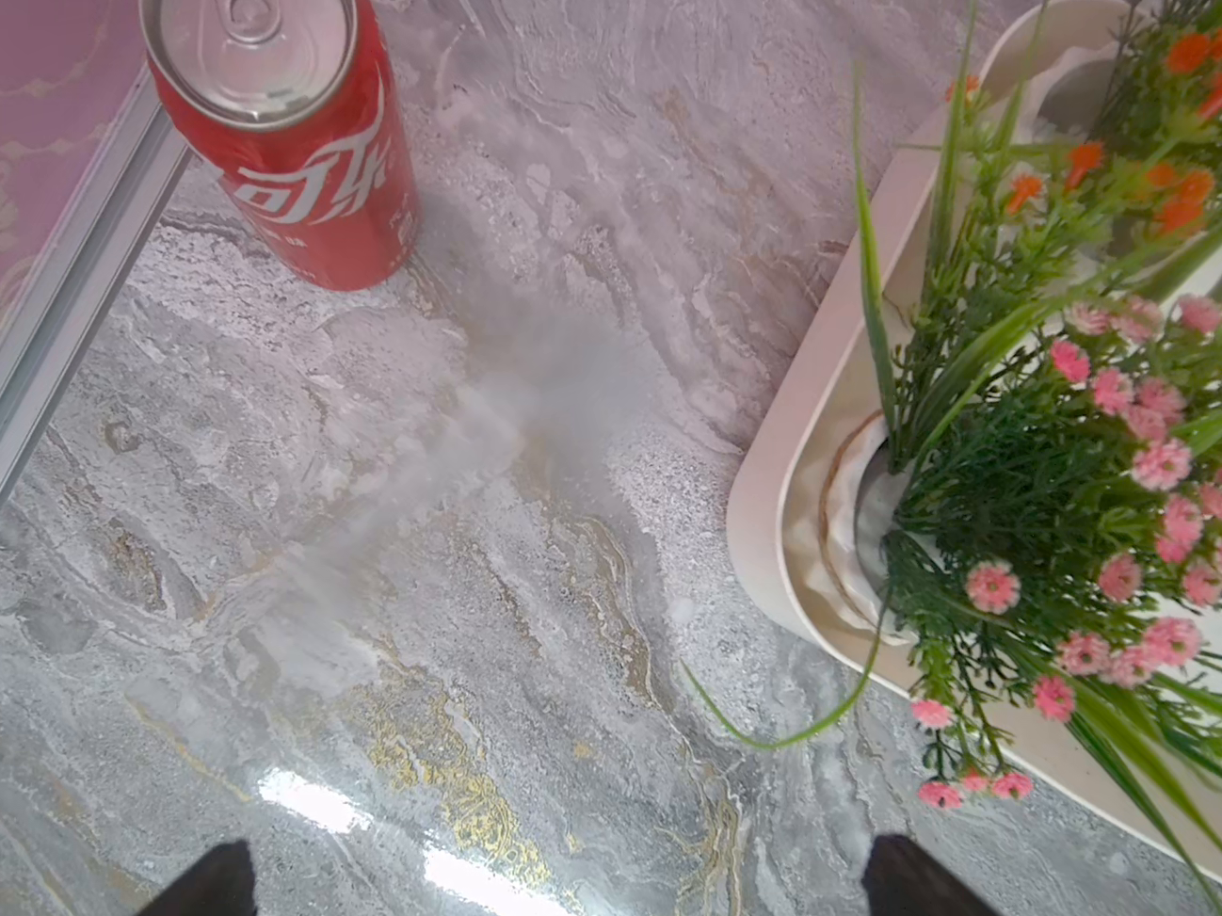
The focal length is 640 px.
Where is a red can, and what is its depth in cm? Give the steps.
Pixel: (272, 70)
Endpoints: (185, 135), (394, 93)
Size in the image = sqrt((394 - 185)^2 + (135 - 93)^2) = 213 px
Physical size: about 5.8 cm
Depth = focal length * physical size / size in the image = 640 * 5.8 / 213 = 17.4 cm
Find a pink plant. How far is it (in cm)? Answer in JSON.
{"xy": [994, 587], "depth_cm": 15.6}
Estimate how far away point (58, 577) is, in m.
0.264
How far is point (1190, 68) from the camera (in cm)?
16.6
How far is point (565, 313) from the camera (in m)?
0.288
